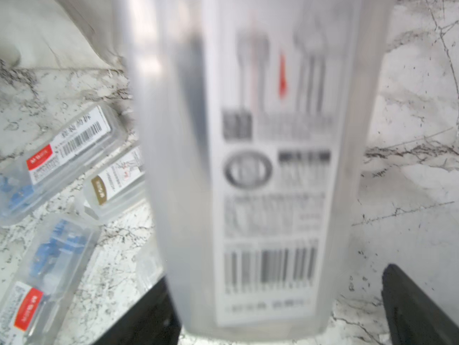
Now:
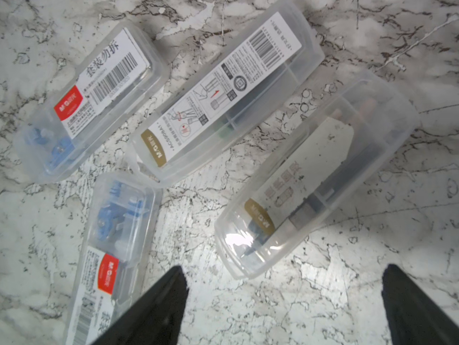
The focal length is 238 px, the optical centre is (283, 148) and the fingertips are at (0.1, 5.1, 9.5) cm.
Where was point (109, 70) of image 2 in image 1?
[79, 133]
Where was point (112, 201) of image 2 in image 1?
[53, 237]
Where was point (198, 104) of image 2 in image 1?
[140, 157]
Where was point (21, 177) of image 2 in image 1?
out of view
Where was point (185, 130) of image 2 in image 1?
[126, 176]
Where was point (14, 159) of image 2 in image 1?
out of view
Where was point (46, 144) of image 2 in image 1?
[9, 192]
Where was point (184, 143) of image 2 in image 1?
[124, 185]
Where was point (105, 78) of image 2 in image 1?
[74, 139]
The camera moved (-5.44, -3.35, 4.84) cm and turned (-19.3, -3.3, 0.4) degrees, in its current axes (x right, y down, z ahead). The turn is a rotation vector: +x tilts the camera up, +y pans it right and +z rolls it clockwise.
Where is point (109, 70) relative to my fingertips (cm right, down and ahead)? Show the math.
Match in image 1: (79, 133)
Lens distortion: small
With the camera's turn undone = (79, 133) rotated by (19.3, 3.3, -0.4) degrees = (87, 52)
Shift in x = 87 - 109 = -22 px
Pixels from centre = 87 - 283 = -196 px
Depth = (focal length × move right - pixels from centre × move ahead) / shift = (238 × (-5.44) - (-196) × 4.84) / (-22) = (-1294.72 - (-948.64)) / (-22) = -346.08 / (-22) = 15.7 cm
Right of the camera ≈ -11.5 cm
Down from the camera ≈ -4.8 cm
Offset = (right, down, depth) - fingertips = (-11.5, -4.8, 15.7) - (0.1, 5.1, 9.5) = (-11.6, -9.9, 6.2) cm
Between the fingers? no
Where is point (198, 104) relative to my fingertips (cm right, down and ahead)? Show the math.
Match in image 1: (140, 157)
Lens distortion: small
With the camera's turn undone = (140, 157) rotated by (19.3, 3.3, -0.4) degrees = (152, 77)
Shift in x = 152 - 198 = -46 px
Pixels from centre = 152 - 283 = -131 px
Depth = (focal length × move right - pixels from centre × move ahead) / shift = (238 × (-5.44) - (-131) × 4.84) / (-46) = (-1294.72 - (-634.04)) / (-46) = -660.68 / (-46) = 14.4 cm
Right of the camera ≈ -5.1 cm
Down from the camera ≈ -2.4 cm
Offset = (right, down, depth) - fingertips = (-5.1, -2.4, 14.4) - (0.1, 5.1, 9.5) = (-5.2, -7.5, 4.9) cm
Between the fingers? no
